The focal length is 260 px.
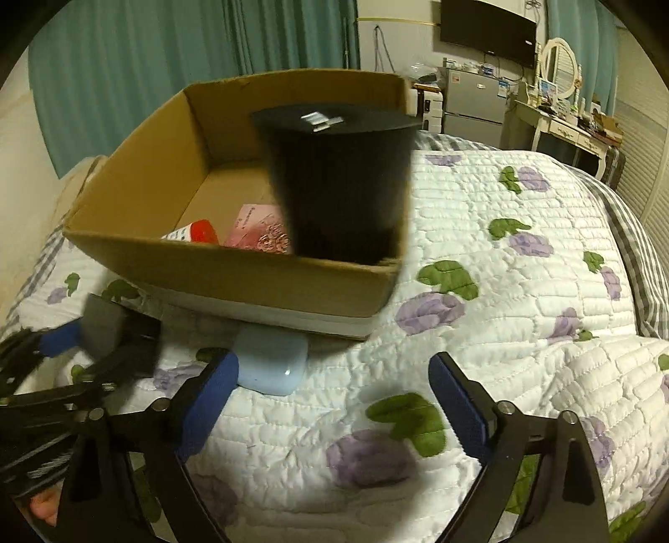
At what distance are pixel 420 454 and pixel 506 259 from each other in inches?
5.94

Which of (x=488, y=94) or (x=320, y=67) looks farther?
(x=320, y=67)

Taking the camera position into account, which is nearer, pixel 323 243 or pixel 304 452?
pixel 323 243

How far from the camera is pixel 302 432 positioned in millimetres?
136

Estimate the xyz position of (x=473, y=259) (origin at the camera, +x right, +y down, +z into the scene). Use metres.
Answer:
(0.108, -0.016, 0.179)

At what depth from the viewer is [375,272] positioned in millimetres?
78

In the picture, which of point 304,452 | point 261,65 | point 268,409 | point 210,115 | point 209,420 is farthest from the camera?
point 261,65

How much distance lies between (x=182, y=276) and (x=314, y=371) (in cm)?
10.3

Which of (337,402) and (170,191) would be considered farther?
(170,191)

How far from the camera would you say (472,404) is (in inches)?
2.74

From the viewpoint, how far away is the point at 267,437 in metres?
0.134

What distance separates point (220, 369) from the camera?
0.304 ft

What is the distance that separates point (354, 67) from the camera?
1.382m

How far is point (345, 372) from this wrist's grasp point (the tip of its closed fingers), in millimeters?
41

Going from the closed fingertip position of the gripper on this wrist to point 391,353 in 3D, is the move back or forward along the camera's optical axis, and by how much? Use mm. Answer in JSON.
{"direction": "forward", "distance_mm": 28}

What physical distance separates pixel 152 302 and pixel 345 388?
18.5 cm

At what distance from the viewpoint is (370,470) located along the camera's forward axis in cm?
10.9

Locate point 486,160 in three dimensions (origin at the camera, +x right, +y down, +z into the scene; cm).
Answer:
(18.6, -14.7, 25.0)

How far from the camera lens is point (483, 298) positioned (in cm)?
15.3

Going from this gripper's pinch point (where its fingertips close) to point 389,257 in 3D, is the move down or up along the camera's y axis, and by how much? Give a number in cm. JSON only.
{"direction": "up", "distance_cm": 4.4}

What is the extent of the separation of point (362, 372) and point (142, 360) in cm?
13.9

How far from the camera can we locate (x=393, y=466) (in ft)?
0.353

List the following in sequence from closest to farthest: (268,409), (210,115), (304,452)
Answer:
(304,452) → (268,409) → (210,115)

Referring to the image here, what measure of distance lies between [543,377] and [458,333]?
0.222 feet

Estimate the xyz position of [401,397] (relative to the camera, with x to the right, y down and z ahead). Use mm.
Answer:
(37, 65, 130)

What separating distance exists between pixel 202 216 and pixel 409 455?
0.865ft

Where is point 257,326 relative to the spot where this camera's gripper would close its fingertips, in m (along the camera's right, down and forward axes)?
(-0.051, -0.006, 0.034)
